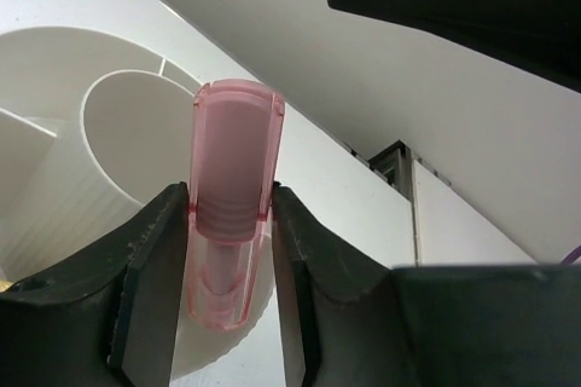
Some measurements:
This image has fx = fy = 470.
depth of the translucent pink plastic highlighter at column 234, row 152
Answer: Roughly 13.9cm
Where does the translucent pink plastic highlighter at column 234, row 152 sit laterally compared with the fingertips?
Answer: Right 0.3cm
